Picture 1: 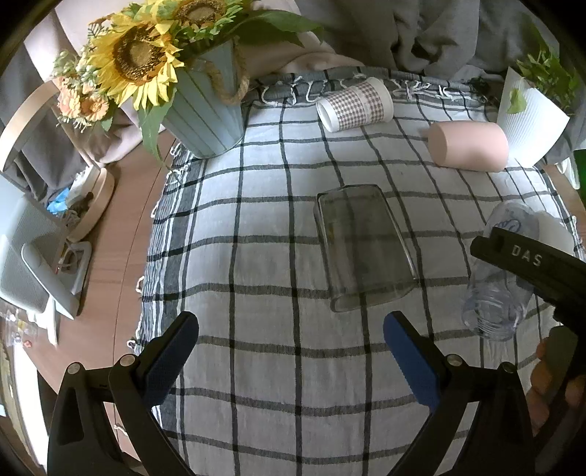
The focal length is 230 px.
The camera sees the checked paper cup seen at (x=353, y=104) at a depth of 25.0 cm.
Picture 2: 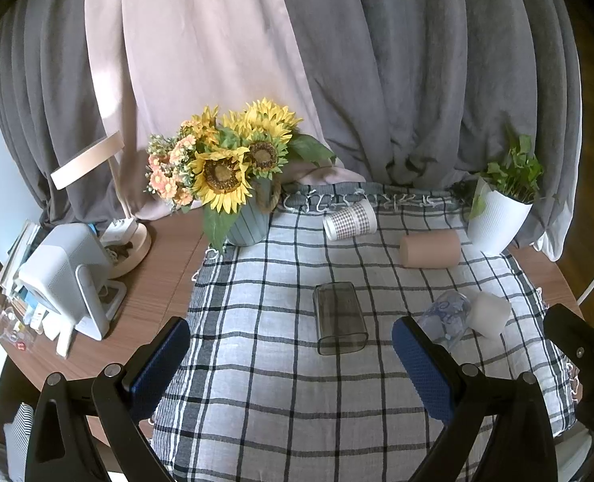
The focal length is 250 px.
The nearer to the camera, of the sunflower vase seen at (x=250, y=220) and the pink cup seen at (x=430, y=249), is the pink cup.
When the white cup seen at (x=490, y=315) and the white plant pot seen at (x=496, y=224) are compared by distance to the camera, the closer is the white cup.
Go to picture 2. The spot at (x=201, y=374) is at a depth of 29.8 cm.
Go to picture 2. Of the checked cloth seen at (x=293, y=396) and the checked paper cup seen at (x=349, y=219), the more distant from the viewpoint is the checked paper cup.
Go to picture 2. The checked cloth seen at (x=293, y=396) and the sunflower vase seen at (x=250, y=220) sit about 31.1 cm from each other.
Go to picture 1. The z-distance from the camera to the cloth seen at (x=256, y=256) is 22.1 cm.
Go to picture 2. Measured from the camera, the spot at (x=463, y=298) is 28.7 cm away.
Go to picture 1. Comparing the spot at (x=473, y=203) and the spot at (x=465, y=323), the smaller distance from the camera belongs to the spot at (x=465, y=323).
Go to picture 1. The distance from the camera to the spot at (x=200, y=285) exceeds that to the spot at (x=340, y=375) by 5.6 cm.
